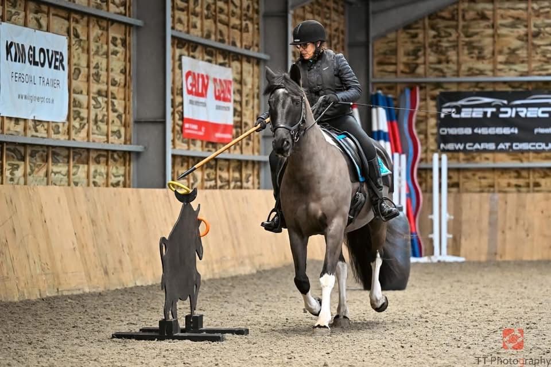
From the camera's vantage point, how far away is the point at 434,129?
37.0 meters

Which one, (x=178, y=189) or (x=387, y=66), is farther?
(x=387, y=66)

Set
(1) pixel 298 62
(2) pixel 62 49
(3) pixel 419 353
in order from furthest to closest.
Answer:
(2) pixel 62 49, (1) pixel 298 62, (3) pixel 419 353

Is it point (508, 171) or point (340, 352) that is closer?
point (340, 352)

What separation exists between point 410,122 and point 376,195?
70.6 ft

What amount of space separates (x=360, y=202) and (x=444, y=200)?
63.4 feet

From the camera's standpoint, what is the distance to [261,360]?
445 inches

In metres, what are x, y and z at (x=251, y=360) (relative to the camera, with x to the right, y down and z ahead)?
(-0.15, 1.10, 11.33)

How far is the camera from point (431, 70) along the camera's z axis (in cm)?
3734

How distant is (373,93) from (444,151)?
6.12 feet

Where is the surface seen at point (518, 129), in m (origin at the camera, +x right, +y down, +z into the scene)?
(4.83, -1.07, 36.34)

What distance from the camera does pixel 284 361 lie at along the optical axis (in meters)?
11.2

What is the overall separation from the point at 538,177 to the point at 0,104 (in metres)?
19.0

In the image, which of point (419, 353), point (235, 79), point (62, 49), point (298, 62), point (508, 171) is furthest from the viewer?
point (508, 171)

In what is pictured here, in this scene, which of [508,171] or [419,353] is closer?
[419,353]

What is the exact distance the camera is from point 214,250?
2442cm

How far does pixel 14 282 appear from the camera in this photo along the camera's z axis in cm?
1706

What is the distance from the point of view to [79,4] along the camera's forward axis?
21891mm

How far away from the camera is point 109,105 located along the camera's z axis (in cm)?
2323

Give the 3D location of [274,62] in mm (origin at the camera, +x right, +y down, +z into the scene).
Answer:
(-15, -2046, 30969)

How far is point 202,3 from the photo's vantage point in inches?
1083

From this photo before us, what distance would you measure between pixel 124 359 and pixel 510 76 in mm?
26042

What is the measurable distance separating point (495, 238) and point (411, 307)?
17306 millimetres
